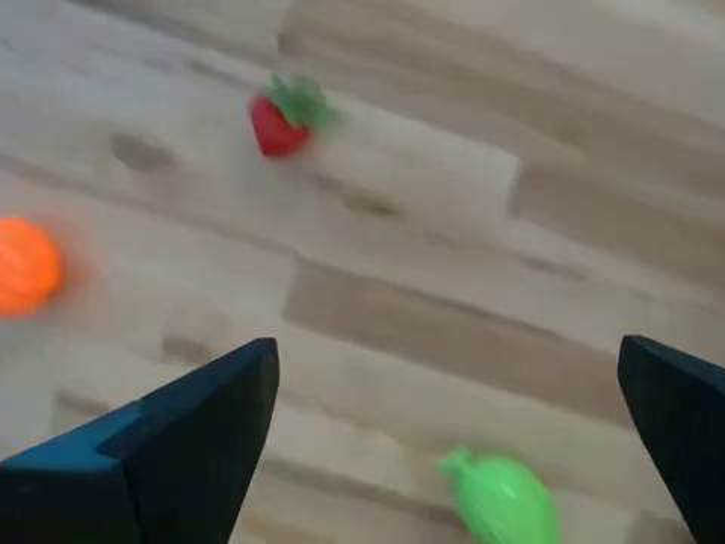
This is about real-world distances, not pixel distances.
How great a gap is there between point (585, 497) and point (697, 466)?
0.246m

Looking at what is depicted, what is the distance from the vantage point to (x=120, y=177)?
0.286 m

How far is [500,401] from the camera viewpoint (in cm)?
28.1

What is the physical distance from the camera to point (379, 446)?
0.984 feet

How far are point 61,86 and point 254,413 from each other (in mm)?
265

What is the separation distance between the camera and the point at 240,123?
0.888 ft

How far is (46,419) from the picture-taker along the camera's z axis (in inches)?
12.87

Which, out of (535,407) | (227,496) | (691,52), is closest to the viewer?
(227,496)

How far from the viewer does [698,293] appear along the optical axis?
25.1cm

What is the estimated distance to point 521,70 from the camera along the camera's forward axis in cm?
24.3

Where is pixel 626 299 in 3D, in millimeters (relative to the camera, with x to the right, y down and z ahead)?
(145, 15, 258)

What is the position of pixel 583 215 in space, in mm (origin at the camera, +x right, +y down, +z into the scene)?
(118, -30, 253)

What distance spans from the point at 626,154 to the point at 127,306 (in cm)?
29.3

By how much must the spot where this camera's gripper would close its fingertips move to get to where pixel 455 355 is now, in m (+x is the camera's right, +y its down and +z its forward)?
(0.034, 0.030, 0.172)

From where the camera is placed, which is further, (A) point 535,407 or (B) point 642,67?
(A) point 535,407

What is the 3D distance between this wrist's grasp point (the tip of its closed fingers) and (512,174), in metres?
0.173

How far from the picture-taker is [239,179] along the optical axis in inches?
10.91

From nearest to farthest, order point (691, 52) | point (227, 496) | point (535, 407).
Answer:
point (227, 496) < point (691, 52) < point (535, 407)

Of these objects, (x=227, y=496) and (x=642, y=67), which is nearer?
(x=227, y=496)

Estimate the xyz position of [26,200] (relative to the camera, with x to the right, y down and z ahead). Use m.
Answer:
(-0.191, -0.041, 0.295)

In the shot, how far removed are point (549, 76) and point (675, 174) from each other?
84 mm

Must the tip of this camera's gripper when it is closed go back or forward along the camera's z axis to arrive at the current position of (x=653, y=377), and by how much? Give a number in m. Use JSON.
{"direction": "back", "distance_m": 0.020}

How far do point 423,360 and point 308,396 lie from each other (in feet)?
0.241

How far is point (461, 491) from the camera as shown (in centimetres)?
27.5

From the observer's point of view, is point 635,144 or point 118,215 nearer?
point 635,144

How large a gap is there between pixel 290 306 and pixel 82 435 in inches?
8.70

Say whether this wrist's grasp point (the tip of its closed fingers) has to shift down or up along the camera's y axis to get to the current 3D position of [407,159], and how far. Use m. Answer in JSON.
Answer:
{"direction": "up", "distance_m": 0.079}
